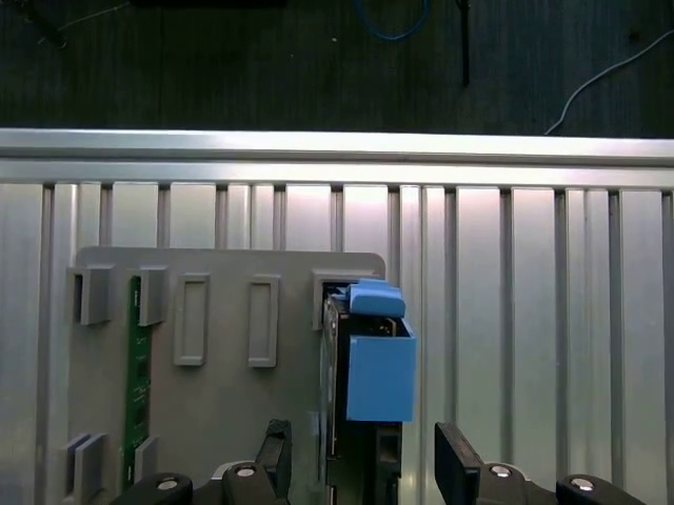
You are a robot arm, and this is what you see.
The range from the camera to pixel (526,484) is 10.4 centimetres.
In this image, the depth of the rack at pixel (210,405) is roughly 27.1 centimetres.
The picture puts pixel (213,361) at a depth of 27.2 centimetres.
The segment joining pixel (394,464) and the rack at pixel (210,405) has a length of 17.5 centimetres.
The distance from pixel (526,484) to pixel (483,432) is 20.2 centimetres.
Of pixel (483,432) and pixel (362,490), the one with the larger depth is pixel (483,432).
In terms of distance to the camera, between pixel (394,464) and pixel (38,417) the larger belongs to pixel (38,417).
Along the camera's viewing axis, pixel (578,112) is 115.0 centimetres out.
